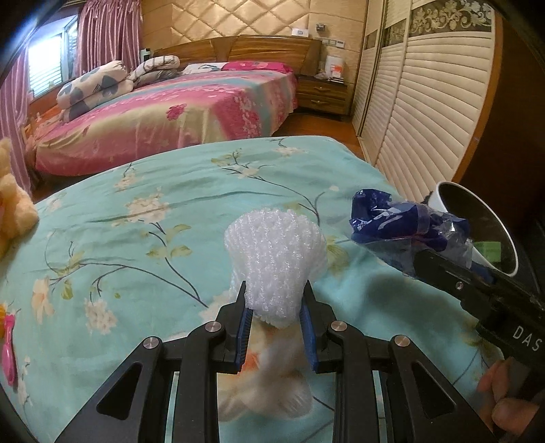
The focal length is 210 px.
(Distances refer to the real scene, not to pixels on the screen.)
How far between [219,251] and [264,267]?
9.3cm

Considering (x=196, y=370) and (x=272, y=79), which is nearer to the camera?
(x=196, y=370)

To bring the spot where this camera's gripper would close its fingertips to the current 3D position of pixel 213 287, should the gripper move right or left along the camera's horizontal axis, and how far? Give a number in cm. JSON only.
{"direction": "left", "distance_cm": 4.6}

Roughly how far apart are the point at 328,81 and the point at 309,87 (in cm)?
18.1

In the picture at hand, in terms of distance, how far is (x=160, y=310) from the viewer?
0.131 meters

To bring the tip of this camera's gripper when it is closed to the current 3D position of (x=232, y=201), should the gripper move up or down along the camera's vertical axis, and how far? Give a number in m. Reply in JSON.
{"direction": "up", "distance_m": 0.067}

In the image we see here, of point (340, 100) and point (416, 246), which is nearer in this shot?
point (416, 246)

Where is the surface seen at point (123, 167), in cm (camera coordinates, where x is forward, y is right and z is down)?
(26.3, -24.4, -10.6)

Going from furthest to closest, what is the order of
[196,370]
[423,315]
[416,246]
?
[423,315] → [416,246] → [196,370]

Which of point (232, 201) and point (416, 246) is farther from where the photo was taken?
point (232, 201)

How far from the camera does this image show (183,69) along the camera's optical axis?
1.586m

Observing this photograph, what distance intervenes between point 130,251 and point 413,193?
0.814 meters

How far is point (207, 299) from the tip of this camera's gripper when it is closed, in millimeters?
52

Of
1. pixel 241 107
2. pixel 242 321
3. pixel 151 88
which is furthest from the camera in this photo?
pixel 151 88

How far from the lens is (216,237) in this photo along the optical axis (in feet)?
0.593

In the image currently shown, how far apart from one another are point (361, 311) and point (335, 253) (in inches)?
2.21

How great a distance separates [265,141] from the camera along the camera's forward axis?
0.315 metres

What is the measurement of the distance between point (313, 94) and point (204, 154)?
5.906 ft

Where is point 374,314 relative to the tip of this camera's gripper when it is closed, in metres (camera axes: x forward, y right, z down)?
(0.008, 0.074, 0.026)

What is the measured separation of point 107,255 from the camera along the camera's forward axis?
155 mm

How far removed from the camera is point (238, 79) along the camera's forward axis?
0.788 m

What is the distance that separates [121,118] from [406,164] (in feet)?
3.432

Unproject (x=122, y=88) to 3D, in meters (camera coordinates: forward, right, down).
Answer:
(0.819, -0.960, -0.906)

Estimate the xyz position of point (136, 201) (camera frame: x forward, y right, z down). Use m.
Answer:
(0.206, -0.161, -0.037)

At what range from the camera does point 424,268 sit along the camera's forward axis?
9.8cm

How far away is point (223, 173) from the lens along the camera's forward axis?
24.8 centimetres

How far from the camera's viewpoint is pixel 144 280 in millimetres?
146
